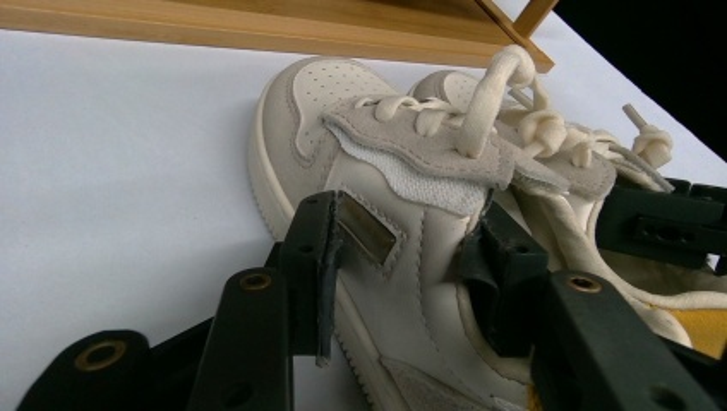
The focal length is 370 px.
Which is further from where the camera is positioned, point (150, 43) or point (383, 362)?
point (150, 43)

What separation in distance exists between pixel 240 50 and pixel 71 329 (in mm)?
150

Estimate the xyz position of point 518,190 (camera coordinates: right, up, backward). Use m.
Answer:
(0.047, 0.005, -0.112)

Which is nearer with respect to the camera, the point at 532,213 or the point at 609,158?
the point at 532,213

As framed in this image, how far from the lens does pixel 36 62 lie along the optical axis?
0.143 metres

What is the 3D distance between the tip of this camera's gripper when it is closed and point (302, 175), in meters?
0.034

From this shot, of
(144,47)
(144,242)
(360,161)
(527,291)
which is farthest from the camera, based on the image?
(144,47)

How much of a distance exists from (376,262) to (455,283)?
0.020 metres

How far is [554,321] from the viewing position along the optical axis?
0.215 ft

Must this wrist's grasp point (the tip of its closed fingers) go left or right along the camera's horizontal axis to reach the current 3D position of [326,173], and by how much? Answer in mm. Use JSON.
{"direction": "left", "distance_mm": 20}

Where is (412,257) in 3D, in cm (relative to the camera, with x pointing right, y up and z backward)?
(1.1, -1.2, -8.8)

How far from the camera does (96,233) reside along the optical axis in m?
0.116

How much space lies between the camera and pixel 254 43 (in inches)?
7.76

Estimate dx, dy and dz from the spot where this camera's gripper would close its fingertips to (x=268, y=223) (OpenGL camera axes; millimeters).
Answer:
(-44, 1, -22)

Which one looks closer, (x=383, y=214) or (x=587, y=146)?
(x=383, y=214)

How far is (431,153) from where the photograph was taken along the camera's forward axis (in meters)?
0.094

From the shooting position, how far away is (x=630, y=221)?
118 mm

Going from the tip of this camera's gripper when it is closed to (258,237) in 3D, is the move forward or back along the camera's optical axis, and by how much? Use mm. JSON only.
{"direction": "forward", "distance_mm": 21}

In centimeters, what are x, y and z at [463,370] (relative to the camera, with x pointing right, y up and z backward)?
(2.2, -3.6, -8.1)

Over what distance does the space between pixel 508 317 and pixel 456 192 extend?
30 millimetres

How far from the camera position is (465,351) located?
0.081 metres

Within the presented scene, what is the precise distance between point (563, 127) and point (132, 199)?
0.152 meters

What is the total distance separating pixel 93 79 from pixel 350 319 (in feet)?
0.467

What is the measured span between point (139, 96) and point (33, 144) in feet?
0.138

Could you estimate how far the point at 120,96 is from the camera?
149mm

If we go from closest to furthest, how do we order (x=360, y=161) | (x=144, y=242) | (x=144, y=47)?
(x=360, y=161)
(x=144, y=242)
(x=144, y=47)

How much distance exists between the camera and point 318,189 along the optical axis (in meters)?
0.110
